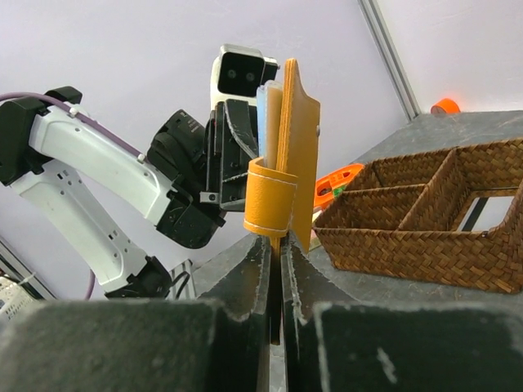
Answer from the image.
Q: Still short of the woven tray at pixel [480, 263] after the jaws advance 5 cm straight ahead?
A: yes
Q: From the wrist camera view, is the woven tray at pixel [480, 263] on the gripper's left side?
A: no
